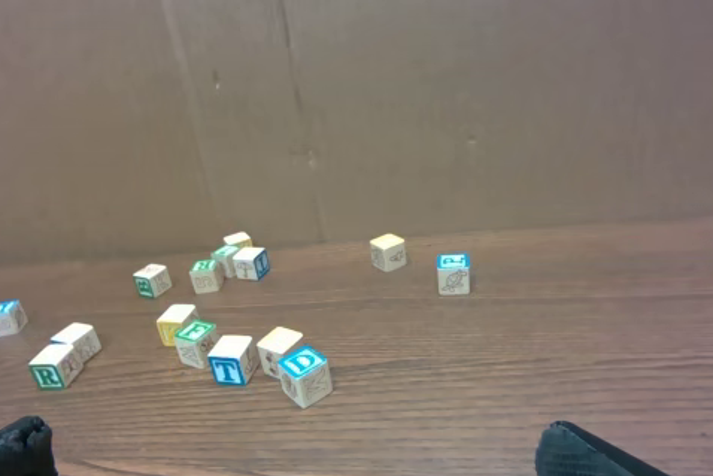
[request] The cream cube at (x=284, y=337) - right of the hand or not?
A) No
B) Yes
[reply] A
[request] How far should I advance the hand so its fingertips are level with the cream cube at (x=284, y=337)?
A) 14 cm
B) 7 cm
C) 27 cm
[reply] C
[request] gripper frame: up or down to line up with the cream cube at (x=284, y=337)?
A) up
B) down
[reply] B
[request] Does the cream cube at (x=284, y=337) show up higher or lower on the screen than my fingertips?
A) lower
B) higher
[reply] B
